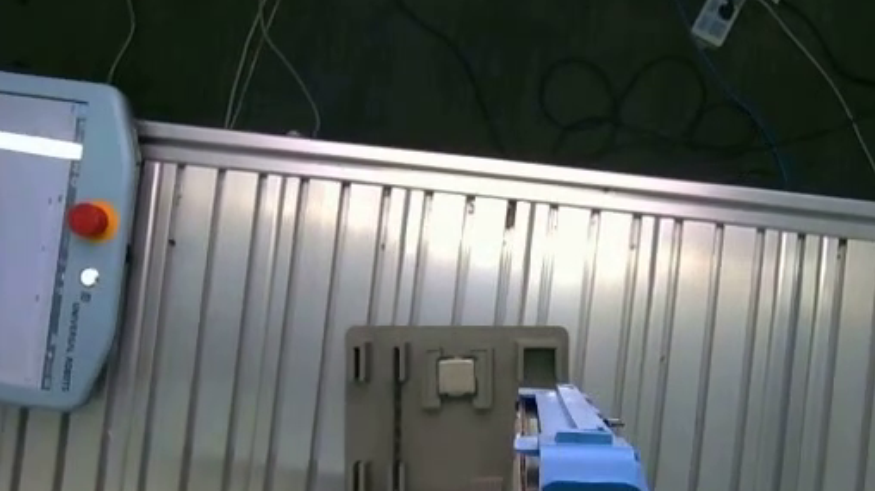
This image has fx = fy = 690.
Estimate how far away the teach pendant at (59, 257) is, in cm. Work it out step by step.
Real size ≈ 29.6 cm
Opposite edges: (59, 80), (59, 409)
Apparent size = 409 - 80 = 329 px
Depth = focal length · real size / apparent size = 690 · 29.6 / 329 = 62.1 cm
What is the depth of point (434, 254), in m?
0.650
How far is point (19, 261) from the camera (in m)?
0.607
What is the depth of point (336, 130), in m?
1.502
